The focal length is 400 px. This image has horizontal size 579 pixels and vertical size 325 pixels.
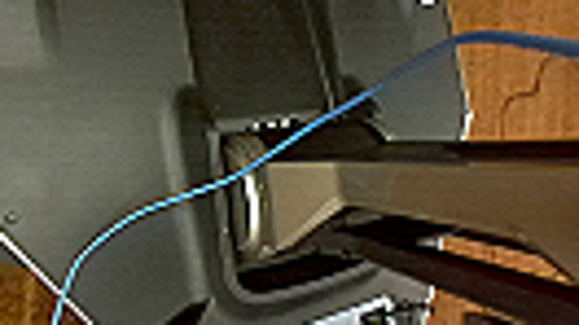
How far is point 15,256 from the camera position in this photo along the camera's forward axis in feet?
1.092

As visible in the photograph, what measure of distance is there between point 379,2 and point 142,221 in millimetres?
420

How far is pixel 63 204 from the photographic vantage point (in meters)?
0.351

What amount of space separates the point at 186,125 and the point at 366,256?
216mm

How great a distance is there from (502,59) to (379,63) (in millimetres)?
765

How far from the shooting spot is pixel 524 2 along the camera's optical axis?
3.804 ft

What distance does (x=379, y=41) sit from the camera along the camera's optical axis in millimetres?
541

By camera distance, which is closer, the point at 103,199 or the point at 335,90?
the point at 103,199

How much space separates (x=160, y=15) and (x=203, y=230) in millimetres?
227

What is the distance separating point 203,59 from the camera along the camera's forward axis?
0.452 meters

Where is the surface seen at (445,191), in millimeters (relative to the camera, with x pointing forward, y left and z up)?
(203, -77, -14)

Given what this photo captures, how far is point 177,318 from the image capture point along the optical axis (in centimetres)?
11.5

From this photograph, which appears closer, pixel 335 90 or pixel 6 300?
pixel 335 90

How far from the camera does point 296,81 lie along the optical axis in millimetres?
506

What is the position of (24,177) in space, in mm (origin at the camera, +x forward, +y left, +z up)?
(341, 234, -14)

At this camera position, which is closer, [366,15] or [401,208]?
[401,208]

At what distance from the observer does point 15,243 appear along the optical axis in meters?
0.333

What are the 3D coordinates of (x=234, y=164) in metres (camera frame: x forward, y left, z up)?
(0.362, 0.050, -0.002)

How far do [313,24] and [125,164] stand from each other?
1.000 ft

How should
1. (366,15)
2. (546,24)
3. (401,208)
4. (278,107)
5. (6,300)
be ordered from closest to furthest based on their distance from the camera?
(401,208) < (278,107) < (366,15) < (6,300) < (546,24)

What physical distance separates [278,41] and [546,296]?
1.339 feet

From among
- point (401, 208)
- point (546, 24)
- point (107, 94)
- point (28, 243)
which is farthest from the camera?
point (546, 24)

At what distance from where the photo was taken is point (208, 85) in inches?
17.67
